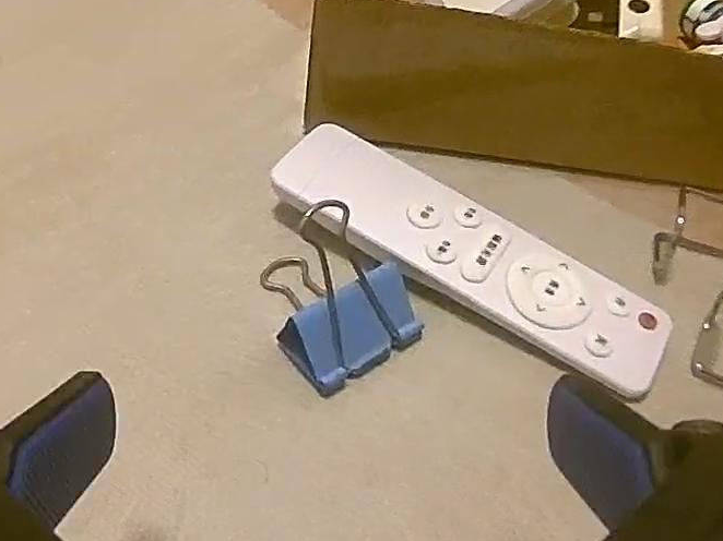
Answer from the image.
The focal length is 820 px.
If the robot visits the white remote at <601, 331> first and then the blue binder clip at <340, 335>, which way does it travel between them, right or left?
Answer:
left
In the camera image, which way does the gripper travel when it goes straight from the blue binder clip at <340, 335> over to the white remote at <601, 331>: left or right?
Answer:
right
